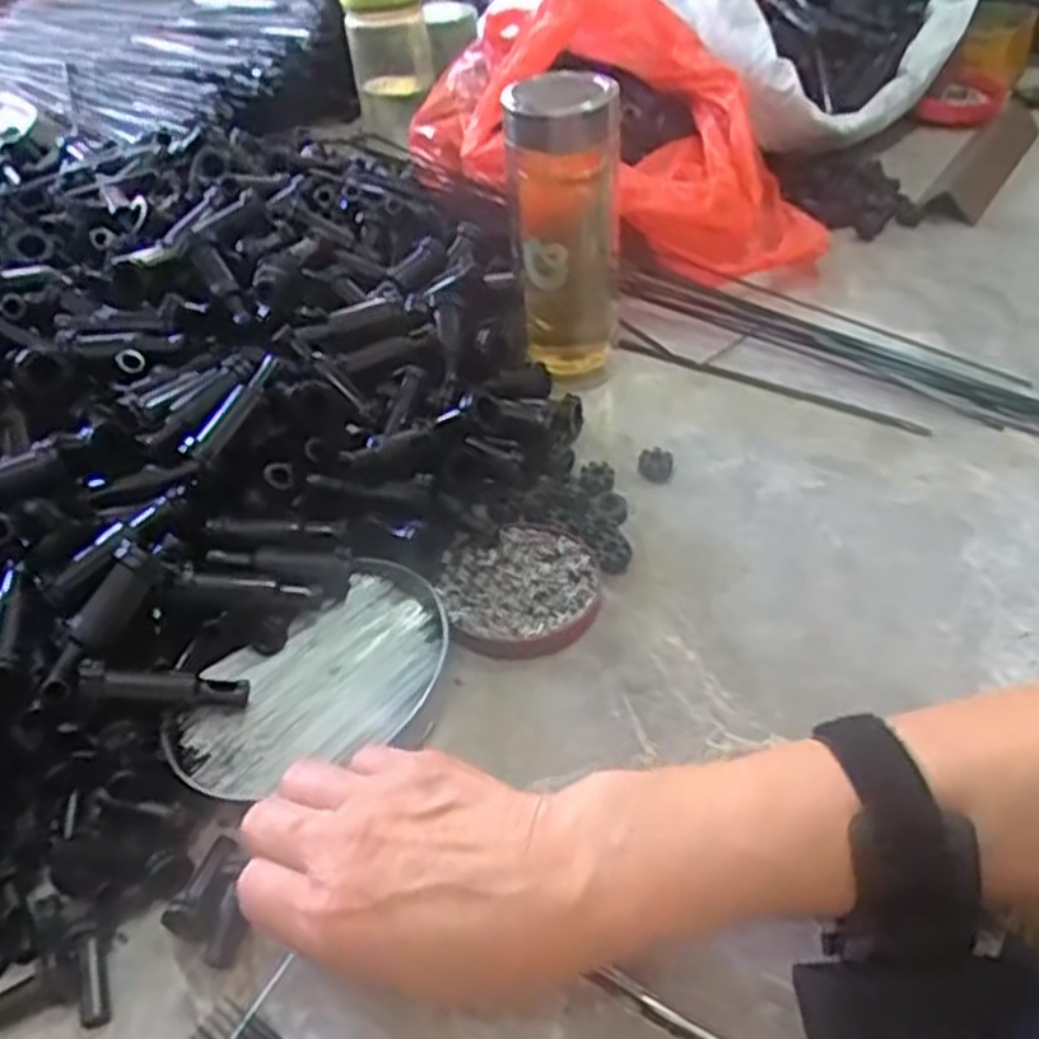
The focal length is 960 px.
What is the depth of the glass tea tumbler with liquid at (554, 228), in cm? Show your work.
Opposite edges: (563, 70), (563, 384)
True size ≈ 18.9 cm
Apparent size = 384 − 70 = 314 px
Distance from the camera = focal length × true size / apparent size = 960 × 18.9 / 314 = 57.8 cm
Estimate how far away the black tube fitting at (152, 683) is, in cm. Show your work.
Opposite edges: (76, 681), (249, 692)
True size ≈ 7.2 cm
Apparent size = √((249 − 76)² + (692 − 681)²) = 173 px
Distance from the camera = focal length × true size / apparent size = 960 × 7.2 / 173 = 40.0 cm
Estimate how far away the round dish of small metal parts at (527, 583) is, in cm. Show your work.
Opposite edges: (434, 586), (601, 586)
True size ≈ 8.3 cm
Apparent size = 601 − 434 = 167 px
Distance from the camera = focal length × true size / apparent size = 960 × 8.3 / 167 = 47.7 cm
